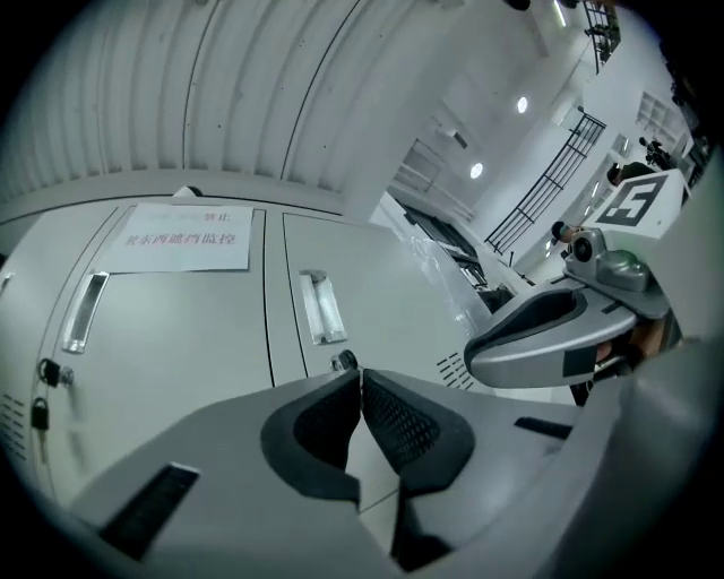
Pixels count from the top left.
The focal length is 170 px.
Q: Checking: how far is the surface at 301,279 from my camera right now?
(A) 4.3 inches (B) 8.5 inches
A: (B) 8.5 inches
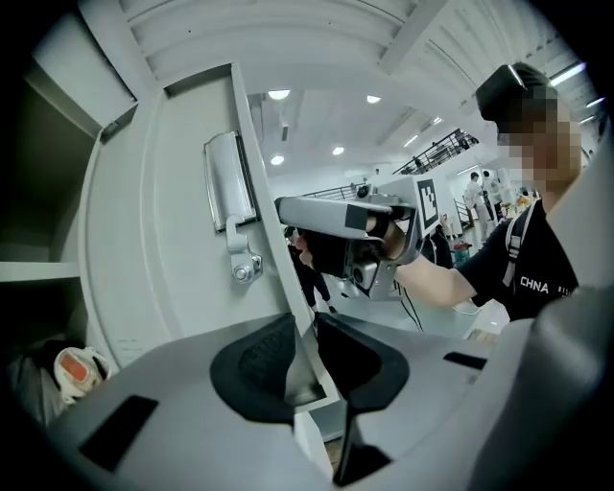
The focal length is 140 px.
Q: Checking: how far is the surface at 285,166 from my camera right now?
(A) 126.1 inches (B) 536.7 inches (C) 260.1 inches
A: (C) 260.1 inches
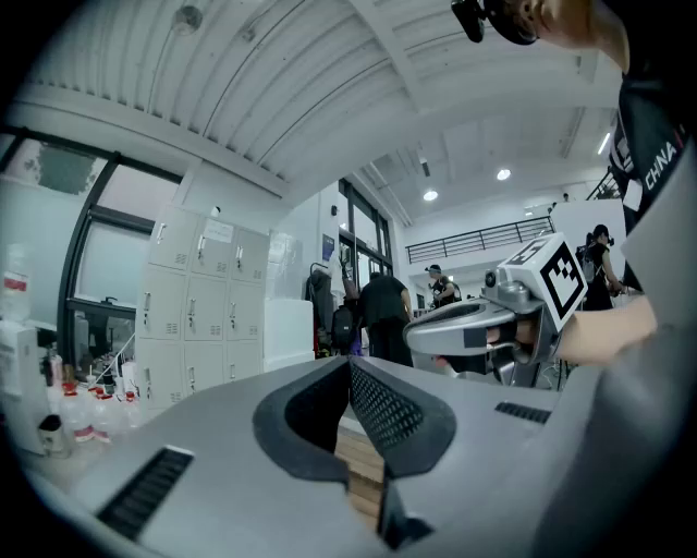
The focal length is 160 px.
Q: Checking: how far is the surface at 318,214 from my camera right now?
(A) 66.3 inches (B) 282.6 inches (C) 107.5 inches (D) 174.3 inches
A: (C) 107.5 inches
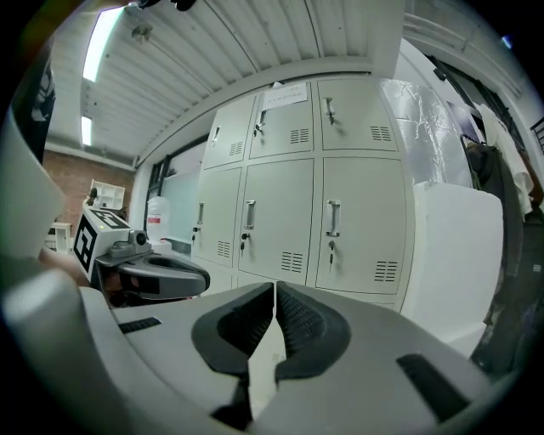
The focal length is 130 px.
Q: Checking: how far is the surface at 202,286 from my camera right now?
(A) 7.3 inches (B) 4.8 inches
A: (B) 4.8 inches
